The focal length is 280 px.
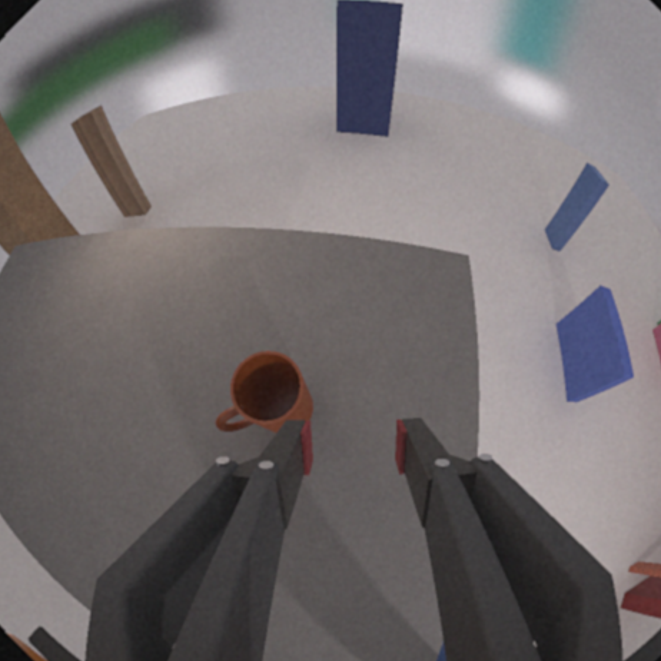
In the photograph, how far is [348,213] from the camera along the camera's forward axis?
64.36 inches

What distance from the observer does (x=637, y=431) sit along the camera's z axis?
90.2 centimetres

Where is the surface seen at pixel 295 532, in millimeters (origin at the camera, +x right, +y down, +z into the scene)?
(-43, 230, 261)

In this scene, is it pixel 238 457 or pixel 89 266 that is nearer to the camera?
pixel 238 457

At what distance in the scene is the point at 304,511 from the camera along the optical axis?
27.3 cm

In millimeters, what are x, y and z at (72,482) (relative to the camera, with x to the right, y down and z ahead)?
(-423, 242, 268)

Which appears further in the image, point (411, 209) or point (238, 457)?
point (411, 209)

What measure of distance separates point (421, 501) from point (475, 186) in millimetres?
2376

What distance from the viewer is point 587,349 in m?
0.955

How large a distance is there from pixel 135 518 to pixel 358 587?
0.303 metres

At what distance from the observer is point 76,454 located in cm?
29.1

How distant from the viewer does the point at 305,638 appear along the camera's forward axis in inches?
7.49

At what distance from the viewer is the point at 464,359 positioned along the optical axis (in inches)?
13.67

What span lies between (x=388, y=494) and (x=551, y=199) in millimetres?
2855

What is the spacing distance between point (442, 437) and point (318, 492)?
16.2 centimetres

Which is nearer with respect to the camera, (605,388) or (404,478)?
(404,478)

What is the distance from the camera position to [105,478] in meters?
0.279
